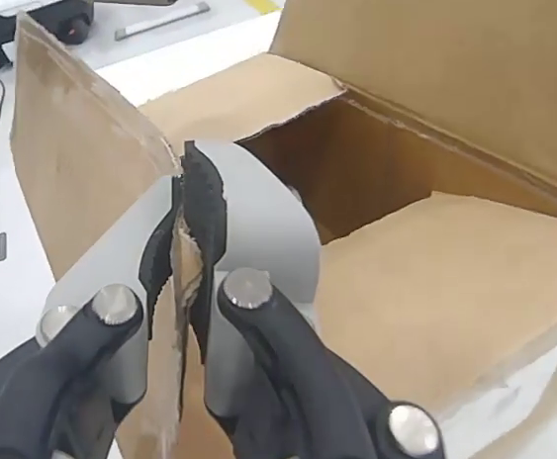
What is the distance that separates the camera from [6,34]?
182.8cm

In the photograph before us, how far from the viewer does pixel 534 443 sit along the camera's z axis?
349mm

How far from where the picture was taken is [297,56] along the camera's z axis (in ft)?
1.269

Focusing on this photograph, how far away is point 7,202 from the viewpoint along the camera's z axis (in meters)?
1.396
